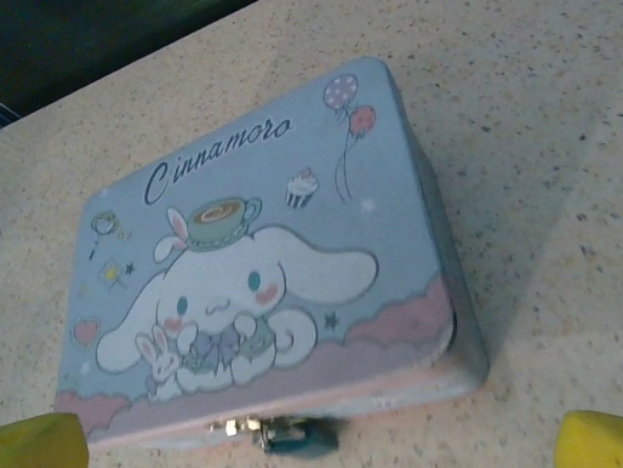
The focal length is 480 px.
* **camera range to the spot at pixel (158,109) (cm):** 39.5
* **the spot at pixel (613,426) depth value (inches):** 3.1
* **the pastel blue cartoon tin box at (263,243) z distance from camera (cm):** 18.0
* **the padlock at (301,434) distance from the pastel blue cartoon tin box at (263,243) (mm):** 80
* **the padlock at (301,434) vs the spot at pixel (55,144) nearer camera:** padlock at (301,434)
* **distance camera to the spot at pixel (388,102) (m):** 0.179
